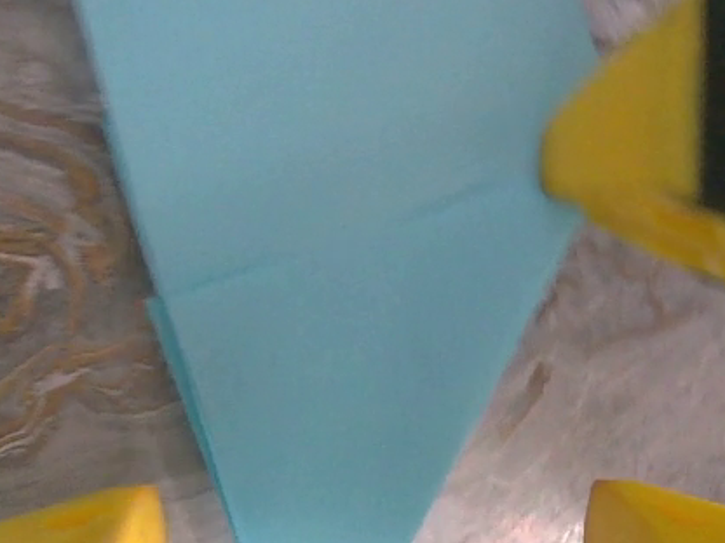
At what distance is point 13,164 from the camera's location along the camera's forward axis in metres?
0.150

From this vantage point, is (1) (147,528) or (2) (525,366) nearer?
(1) (147,528)

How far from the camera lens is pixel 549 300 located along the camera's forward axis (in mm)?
190

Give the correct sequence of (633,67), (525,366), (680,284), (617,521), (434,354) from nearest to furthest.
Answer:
(617,521)
(633,67)
(434,354)
(525,366)
(680,284)

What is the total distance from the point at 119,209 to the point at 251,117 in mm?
39

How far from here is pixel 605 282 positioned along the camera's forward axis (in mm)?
197

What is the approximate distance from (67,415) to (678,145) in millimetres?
128

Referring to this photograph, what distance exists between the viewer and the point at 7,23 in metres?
0.154

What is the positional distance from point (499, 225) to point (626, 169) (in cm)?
3.8

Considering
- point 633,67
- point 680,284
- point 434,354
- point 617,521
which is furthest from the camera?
point 680,284

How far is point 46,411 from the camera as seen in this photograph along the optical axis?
14.4 cm

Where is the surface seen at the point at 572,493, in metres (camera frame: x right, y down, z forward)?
(0.056, 0.059, 0.182)

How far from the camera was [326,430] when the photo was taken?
13.5cm

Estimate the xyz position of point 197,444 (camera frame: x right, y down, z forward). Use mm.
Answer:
(-37, 38, 152)

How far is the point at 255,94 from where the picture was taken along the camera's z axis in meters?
0.143

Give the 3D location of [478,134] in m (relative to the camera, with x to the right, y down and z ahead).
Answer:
(0.025, -0.029, 0.147)

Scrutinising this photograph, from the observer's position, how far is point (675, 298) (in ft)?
0.671

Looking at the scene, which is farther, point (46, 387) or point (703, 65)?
point (46, 387)

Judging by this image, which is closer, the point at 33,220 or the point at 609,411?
the point at 33,220

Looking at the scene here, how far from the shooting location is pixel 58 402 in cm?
14.5

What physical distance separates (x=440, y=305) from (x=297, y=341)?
3.0cm

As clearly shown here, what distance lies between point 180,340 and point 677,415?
0.144 metres
